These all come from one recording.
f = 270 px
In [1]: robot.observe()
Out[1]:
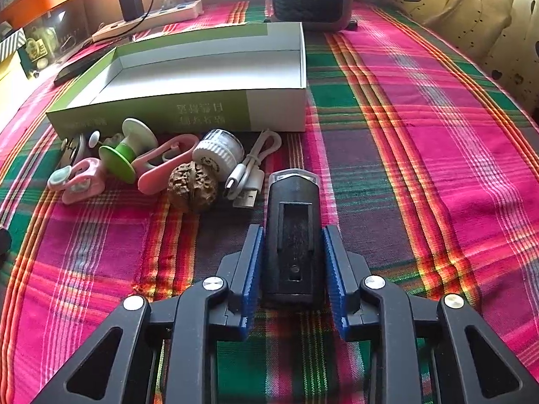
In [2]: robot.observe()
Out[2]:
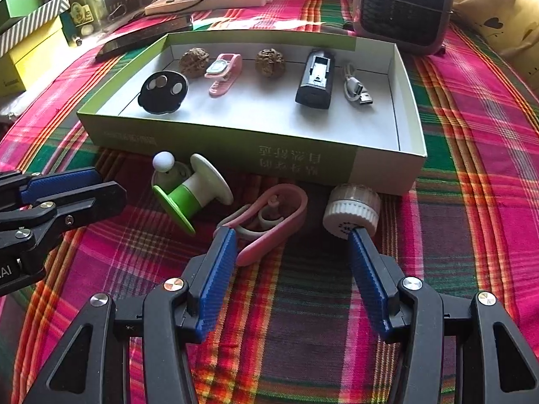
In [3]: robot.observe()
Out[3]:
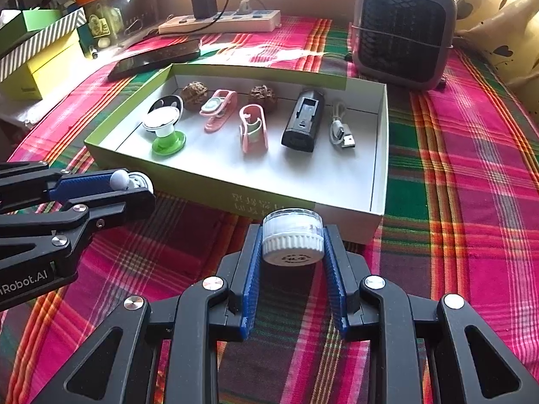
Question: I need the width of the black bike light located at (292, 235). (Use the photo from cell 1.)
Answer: That'd be about 2.3 centimetres.

